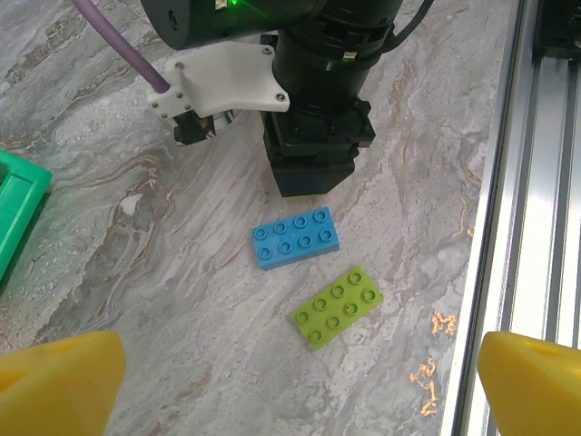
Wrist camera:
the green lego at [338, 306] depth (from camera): 26 centimeters.
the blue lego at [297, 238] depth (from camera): 27 centimeters.
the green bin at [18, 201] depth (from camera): 30 centimeters.
